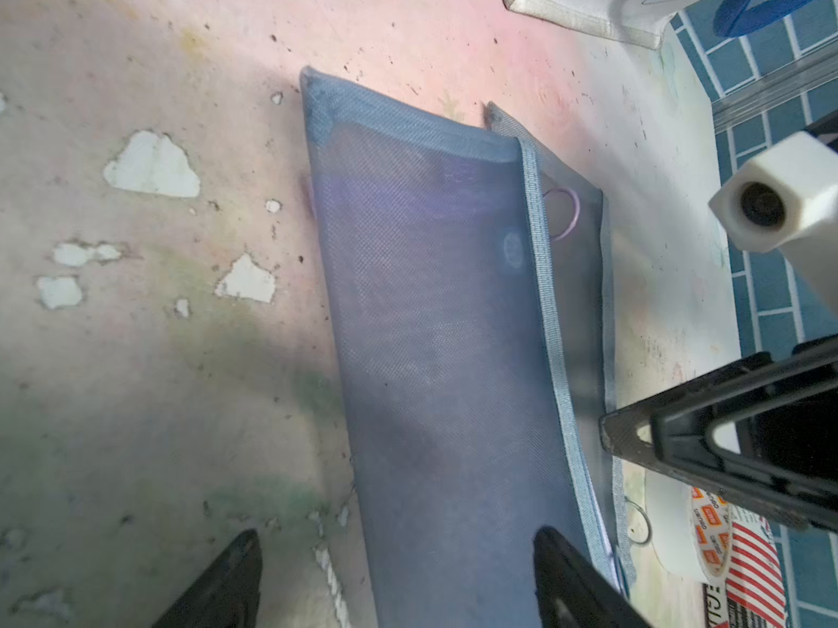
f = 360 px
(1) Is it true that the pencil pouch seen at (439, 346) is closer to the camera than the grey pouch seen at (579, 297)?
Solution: yes
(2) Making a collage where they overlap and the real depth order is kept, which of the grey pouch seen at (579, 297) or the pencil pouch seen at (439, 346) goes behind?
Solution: the grey pouch
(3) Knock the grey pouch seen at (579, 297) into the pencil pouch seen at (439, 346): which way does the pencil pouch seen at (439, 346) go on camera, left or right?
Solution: left
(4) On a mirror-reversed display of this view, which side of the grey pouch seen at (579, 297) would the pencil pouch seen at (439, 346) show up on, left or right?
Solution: right
